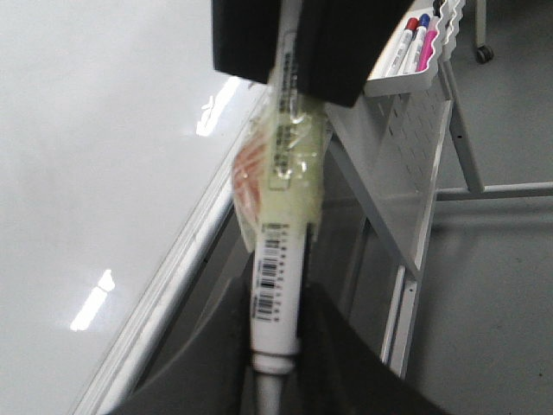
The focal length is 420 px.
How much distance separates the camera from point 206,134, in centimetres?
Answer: 28.7 cm
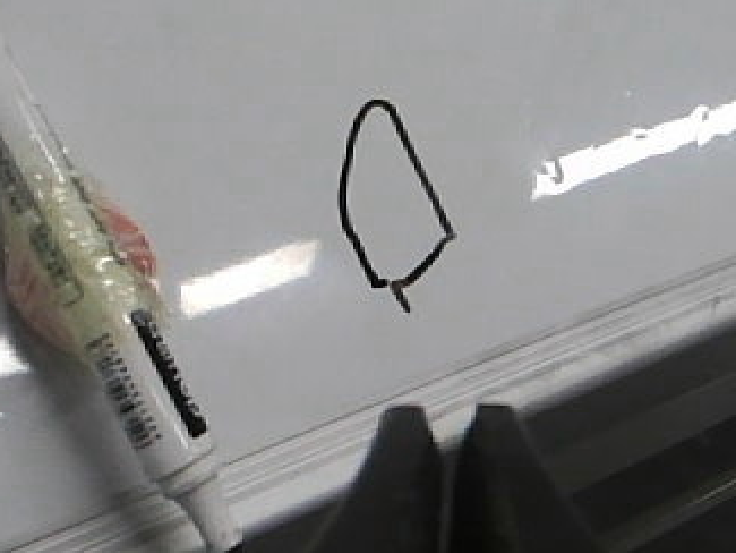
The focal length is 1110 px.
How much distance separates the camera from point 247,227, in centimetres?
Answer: 27.3 cm
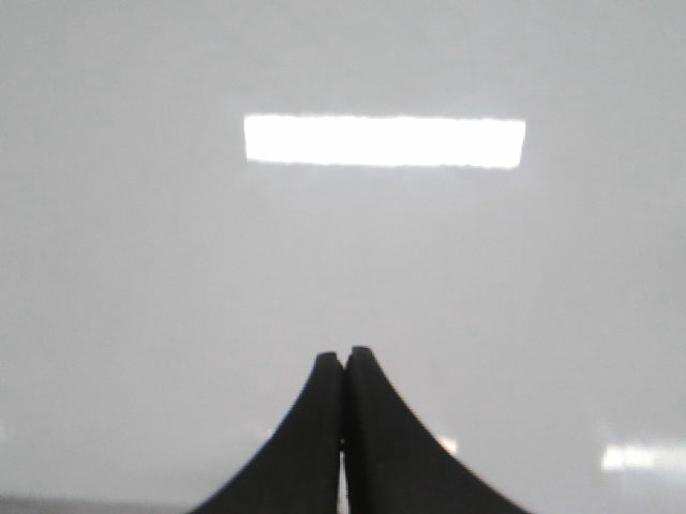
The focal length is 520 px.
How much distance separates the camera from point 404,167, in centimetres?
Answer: 35.4 cm
